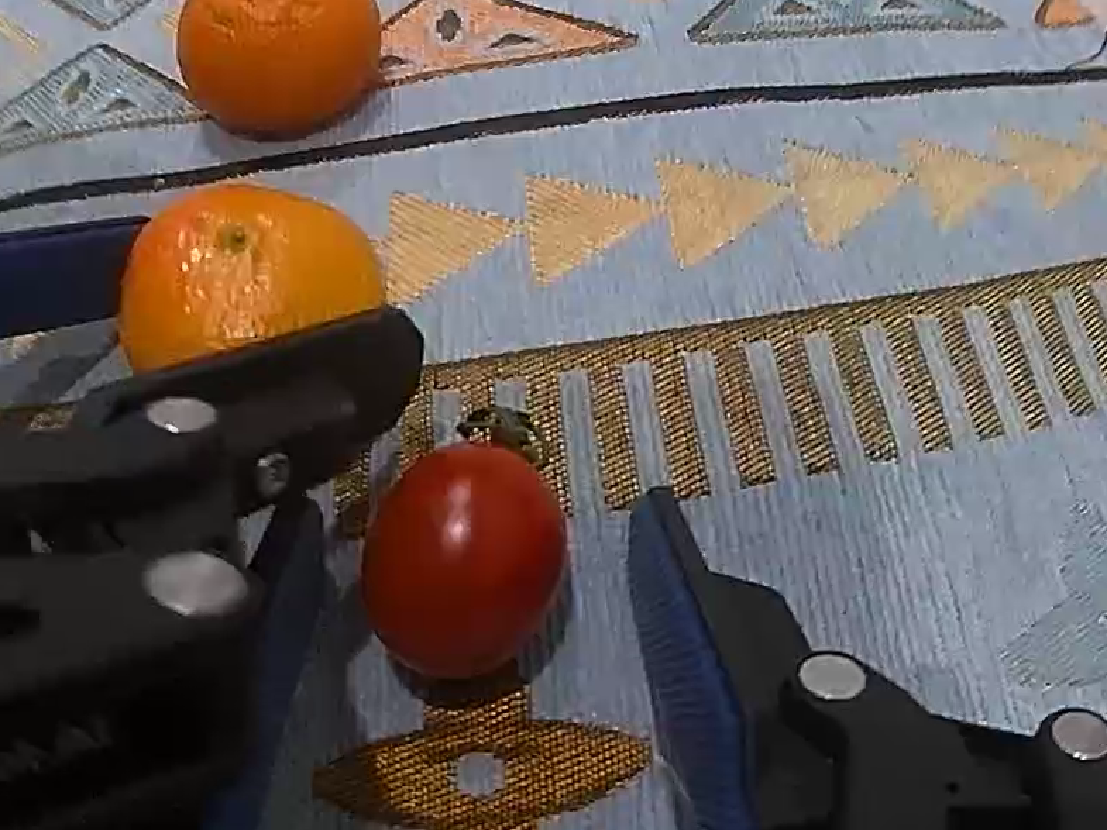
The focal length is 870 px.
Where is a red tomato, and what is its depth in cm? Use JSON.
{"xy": [467, 541], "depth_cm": 10.5}
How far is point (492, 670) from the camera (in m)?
0.116
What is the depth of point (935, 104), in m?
0.174
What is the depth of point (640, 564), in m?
0.111
